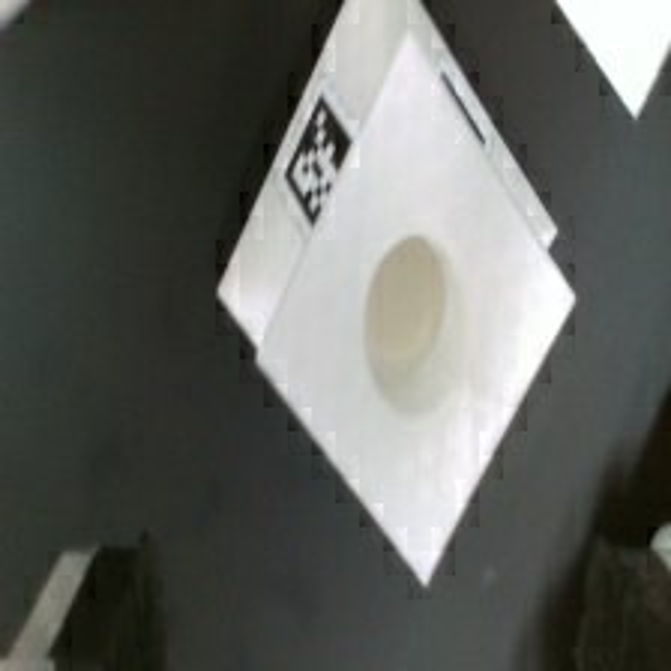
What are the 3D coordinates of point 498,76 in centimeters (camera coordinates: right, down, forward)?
(5.7, -5.1, 17.0)

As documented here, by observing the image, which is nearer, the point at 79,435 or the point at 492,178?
the point at 492,178

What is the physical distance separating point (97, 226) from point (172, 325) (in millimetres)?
32

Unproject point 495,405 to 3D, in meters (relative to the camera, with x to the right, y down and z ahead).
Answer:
(0.039, 0.011, 0.119)

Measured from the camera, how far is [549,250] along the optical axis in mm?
179

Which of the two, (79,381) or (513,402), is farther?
(79,381)

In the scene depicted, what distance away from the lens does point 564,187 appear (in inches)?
6.94

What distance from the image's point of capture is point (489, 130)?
16.5 centimetres

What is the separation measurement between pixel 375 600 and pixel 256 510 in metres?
0.05

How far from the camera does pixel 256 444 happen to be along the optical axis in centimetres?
18.5

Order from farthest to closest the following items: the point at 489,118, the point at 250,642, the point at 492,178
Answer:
1. the point at 250,642
2. the point at 489,118
3. the point at 492,178

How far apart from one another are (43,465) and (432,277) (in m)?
0.15

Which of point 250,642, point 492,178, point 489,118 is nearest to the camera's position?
point 492,178

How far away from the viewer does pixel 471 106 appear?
0.16 meters

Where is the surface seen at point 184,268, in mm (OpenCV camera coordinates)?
(-58, -13, 175)

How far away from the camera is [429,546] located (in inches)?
4.83

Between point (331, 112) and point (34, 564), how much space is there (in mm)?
153

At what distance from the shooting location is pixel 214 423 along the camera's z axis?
0.18m

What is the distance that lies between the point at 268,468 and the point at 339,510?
30mm

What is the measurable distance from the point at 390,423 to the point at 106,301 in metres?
0.12

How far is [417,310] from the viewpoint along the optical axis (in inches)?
5.47

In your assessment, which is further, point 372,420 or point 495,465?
point 495,465

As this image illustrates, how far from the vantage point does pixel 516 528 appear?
7.65 inches
